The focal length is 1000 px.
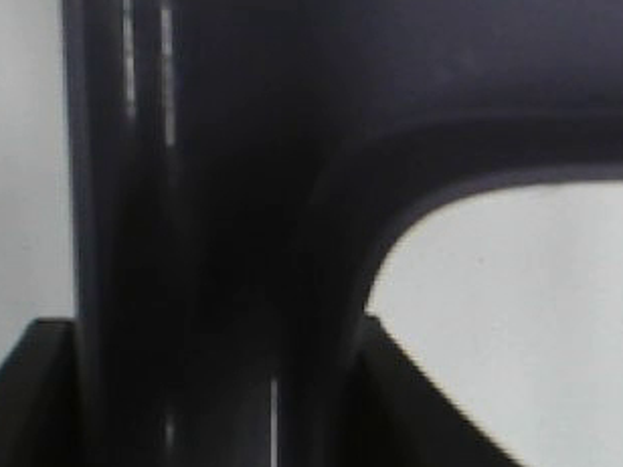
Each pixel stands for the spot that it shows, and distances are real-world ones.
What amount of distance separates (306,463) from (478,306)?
0.11 m

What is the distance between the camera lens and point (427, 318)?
23.3 cm

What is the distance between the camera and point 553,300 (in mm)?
240

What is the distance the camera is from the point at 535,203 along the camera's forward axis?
0.764ft

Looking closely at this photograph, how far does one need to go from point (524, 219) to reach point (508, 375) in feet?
0.12

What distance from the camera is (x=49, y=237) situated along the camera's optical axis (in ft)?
0.68

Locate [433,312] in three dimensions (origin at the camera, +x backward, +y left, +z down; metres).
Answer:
(-0.233, -0.027, 0.017)

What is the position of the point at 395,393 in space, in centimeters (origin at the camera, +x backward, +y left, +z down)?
(-10.0, -0.8, 1.5)

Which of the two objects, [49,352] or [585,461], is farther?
[585,461]

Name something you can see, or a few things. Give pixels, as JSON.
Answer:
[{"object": "dustpan handle", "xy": [201, 294]}]

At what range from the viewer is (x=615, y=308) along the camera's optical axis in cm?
24.4

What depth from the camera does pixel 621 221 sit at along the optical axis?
0.24m

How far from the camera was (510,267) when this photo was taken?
235 millimetres

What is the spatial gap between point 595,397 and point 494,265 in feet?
0.14

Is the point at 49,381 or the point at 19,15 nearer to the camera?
the point at 49,381

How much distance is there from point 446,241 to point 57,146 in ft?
0.29

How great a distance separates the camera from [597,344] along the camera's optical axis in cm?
24.5
